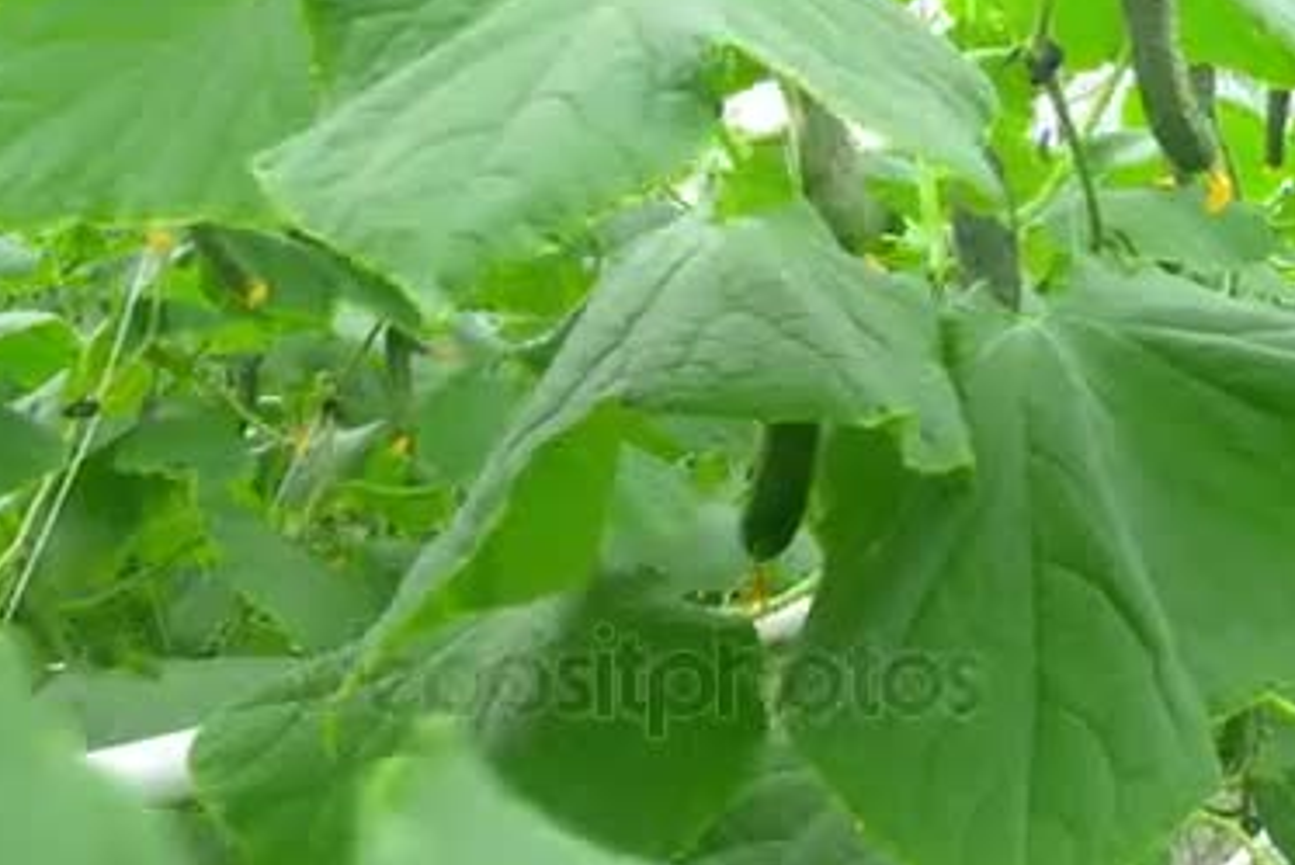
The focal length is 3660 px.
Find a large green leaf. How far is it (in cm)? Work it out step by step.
Position in the image: (585, 78)
Edges: (265, 154), (946, 43)
Size in pixels = sqrt((946 - 265)^2 + (154 - 43)^2) = 690 px
Physical size: about 24.0 cm
Distance from the camera = focal length * physical size / size in pixels = 3660 * 24.0 / 690 = 127.3 cm
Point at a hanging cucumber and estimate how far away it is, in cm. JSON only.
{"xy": [1161, 36], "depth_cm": 157.6}
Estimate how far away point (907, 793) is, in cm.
134.7
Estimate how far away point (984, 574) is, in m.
1.391
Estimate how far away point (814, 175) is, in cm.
151.6
